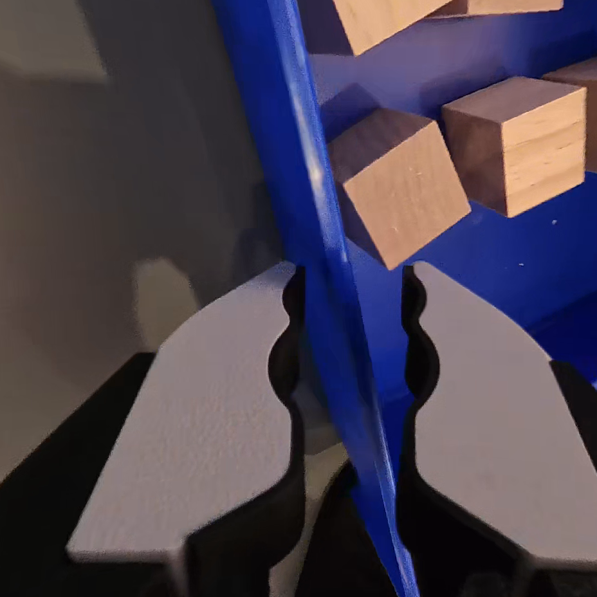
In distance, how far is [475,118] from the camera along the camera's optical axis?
188 mm

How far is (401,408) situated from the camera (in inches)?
10.29

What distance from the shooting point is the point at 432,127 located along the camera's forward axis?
16.8 cm

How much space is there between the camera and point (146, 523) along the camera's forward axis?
68 millimetres

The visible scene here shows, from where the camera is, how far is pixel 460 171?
212 mm

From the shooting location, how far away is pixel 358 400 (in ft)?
0.496

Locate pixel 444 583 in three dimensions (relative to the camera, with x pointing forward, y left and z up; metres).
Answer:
(0.072, -0.021, -0.041)

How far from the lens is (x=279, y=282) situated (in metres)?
0.117

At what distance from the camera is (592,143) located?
8.02 inches

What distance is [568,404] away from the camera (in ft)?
0.264

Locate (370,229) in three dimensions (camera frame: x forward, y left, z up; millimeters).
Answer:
(177, -26, 24)
